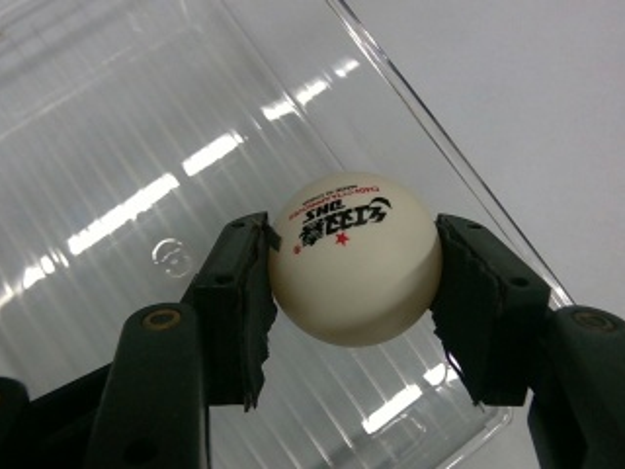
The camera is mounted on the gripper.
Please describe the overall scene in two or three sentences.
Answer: A dark two-fingered gripper is holding a white ping-pong ball with black and red printing on it. Beneath the ball is a clear, ridged container that reflects bright streaks of light. The container rests on a plain, light grey surface.
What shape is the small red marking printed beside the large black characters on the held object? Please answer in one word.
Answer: Star
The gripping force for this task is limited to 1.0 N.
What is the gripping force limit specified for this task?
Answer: 1.0 N
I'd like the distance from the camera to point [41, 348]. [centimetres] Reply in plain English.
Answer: Roughly 16.2 centimetres from the viewpoint.
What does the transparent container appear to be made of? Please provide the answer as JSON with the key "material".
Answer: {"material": "plastic"}
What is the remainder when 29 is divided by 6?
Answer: The remainder is 5.
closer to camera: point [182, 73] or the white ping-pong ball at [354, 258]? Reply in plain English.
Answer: It's the white ping-pong ball at [354, 258].
